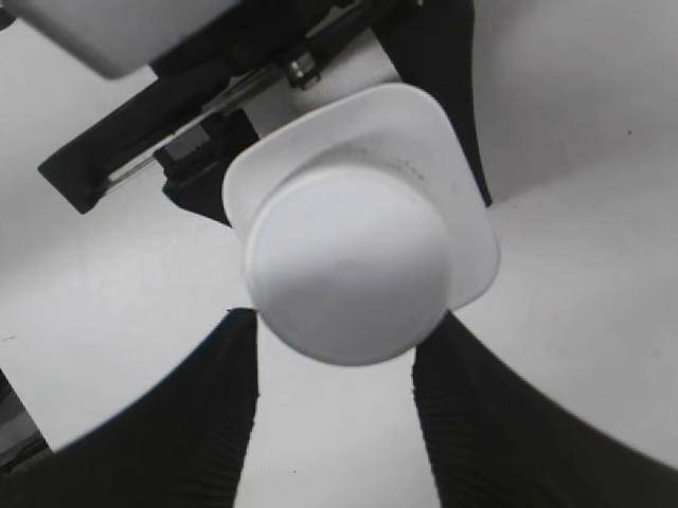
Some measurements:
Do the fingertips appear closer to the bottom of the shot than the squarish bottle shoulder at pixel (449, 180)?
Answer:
Yes.
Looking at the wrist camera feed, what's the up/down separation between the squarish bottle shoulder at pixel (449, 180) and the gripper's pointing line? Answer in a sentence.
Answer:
Looking through the wrist camera, the vertical separation between the gripper's forward line and the squarish bottle shoulder at pixel (449, 180) is 36 mm up.
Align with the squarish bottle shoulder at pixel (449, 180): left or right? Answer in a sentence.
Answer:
For alignment with the squarish bottle shoulder at pixel (449, 180), the direction of travel is right.
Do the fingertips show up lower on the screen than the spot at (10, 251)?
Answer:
Yes.
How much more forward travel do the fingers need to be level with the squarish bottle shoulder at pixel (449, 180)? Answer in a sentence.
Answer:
Ignoring sideways offset, the squarish bottle shoulder at pixel (449, 180) is ahead of the fingertips along the gripper's pointing direction by 10 mm.
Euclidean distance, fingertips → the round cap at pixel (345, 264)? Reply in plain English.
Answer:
Distance from the fingertips to the round cap at pixel (345, 264): 32 mm.
